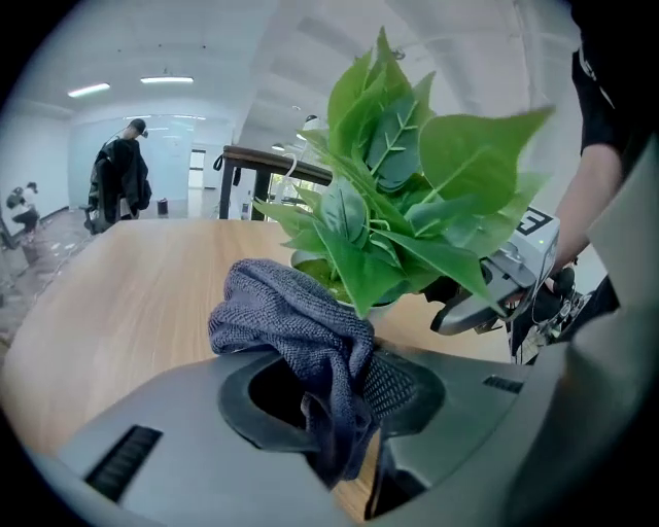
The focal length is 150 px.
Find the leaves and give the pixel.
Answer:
(402, 196)

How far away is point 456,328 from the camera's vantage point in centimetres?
9.8

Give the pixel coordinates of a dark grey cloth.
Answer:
[293, 319]

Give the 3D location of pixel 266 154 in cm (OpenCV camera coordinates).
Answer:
(-25.4, -44.0, 52.8)

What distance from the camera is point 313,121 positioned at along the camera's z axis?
55.9 cm

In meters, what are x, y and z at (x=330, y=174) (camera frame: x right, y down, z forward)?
(0.004, -0.442, 0.707)

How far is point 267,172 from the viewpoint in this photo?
0.57m

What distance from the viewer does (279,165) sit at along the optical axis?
22.56 inches

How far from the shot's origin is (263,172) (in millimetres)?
563

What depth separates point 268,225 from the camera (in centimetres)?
55.7

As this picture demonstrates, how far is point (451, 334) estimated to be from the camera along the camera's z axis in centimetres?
10.0

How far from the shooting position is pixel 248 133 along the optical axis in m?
4.08
